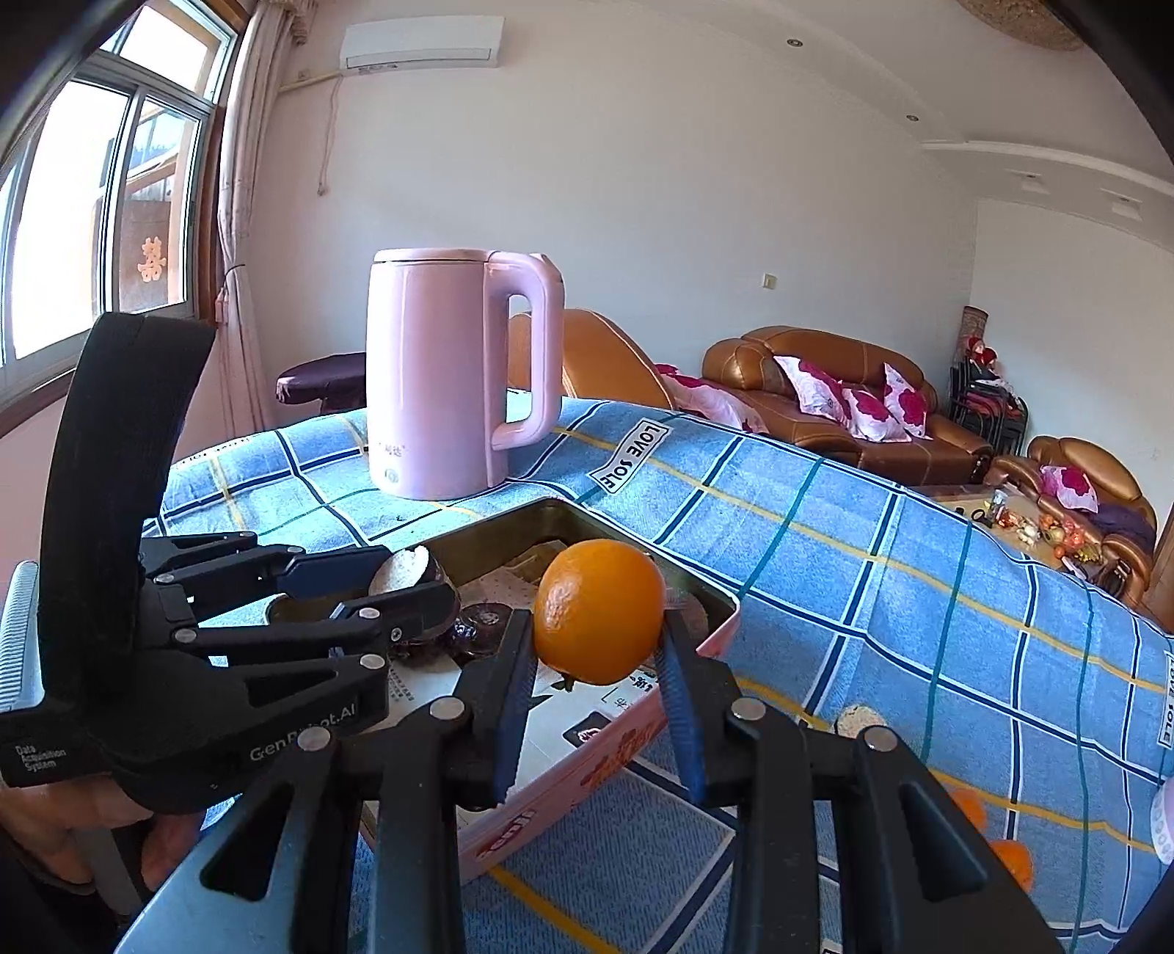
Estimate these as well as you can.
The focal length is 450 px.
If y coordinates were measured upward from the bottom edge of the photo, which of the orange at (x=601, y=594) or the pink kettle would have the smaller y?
The orange
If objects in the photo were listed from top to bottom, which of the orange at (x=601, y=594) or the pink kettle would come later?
The orange
